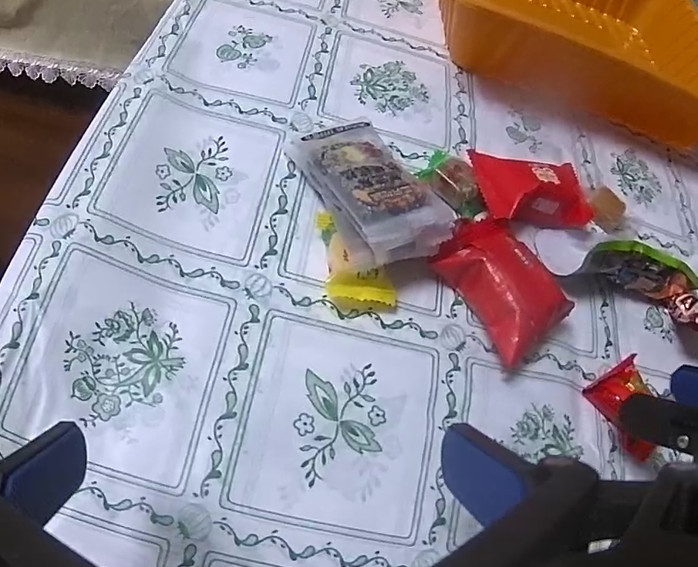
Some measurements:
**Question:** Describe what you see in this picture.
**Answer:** Several wrapped snacks and candies lie on a white tablecloth with a green floral pattern, near an orange plastic container, with dark gripper parts with blue tips at the bottom.

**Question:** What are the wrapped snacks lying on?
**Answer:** They are lying on a white tablecloth with green floral designs.

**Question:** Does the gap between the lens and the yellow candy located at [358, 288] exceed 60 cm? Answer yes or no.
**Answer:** No.

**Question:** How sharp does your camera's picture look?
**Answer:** Somewhat soft and slightly blurry.

